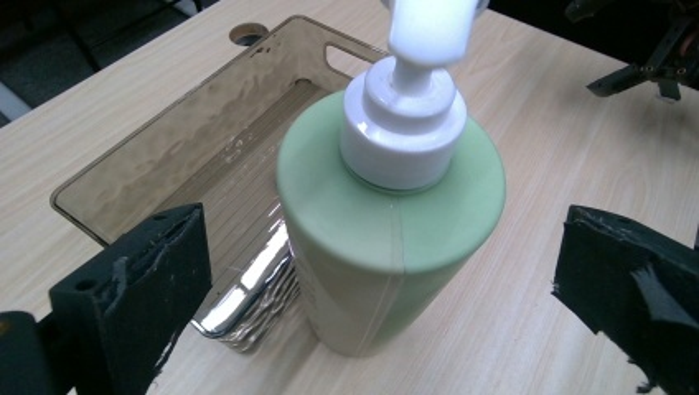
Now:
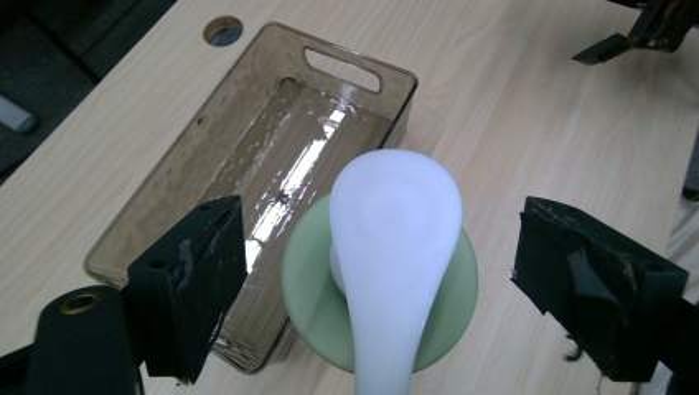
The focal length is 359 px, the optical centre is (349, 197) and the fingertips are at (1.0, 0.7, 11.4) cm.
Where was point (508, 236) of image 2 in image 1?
[515, 252]
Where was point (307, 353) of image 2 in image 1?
[279, 348]
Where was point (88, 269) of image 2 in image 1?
[54, 203]
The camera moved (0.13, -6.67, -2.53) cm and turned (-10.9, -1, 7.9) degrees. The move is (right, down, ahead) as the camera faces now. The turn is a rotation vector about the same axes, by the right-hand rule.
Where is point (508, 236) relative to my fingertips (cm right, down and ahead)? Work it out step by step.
In image 1: (515, 252)
Lens distortion: small
Corrected for the turn = (515, 252) rotated by (10.9, 1, -7.9) degrees = (523, 160)
Parallax in y = 160 - 236 = -76 px
Pixels from centre = 160 - 197 = -37 px
Depth = (focal length * move down - pixels from centre * move ahead) / parallax = (359 * (-6.67) - (-37) * (-2.53)) / (-76) = (-2394.53 - 93.61) / (-76) = -2488.14 / (-76) = 32.7 cm
Right of the camera = (x - centre x) * depth / focal length = (508 - 349) * 32.7 / 359 = 14.5 cm
Down from the camera = (y - centre y) * depth / focal length = (236 - 197) * 32.7 / 359 = 3.6 cm
From the fingertips = (right, down, depth) - fingertips = (14.5, 3.6, 32.7) - (1.0, 0.7, 11.4) = (13.5, 2.9, 21.3) cm
Between the fingers? no
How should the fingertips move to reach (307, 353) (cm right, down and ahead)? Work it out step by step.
In image 1: (279, 348)
Lens distortion: small
Corrected for the turn = (279, 348) rotated by (10.9, 1, -7.9) degrees = (305, 280)
Parallax in y = 280 - 353 = -73 px
Pixels from centre = 280 - 197 = 83 px
Depth = (focal length * move down - pixels from centre * move ahead) / parallax = (359 * (-6.67) - 83 * (-2.53)) / (-73) = (-2394.53 - (-209.99)) / (-73) = -2184.54 / (-73) = 29.9 cm
Right of the camera = (x - centre x) * depth / focal length = (307 - 349) * 29.9 / 359 = -3.5 cm
Down from the camera = (y - centre y) * depth / focal length = (353 - 197) * 29.9 / 359 = 13.0 cm
From the fingertips = (right, down, depth) - fingertips = (-3.5, 13.0, 29.9) - (1.0, 0.7, 11.4) = (-4.5, 12.3, 18.5) cm
Between the fingers? no
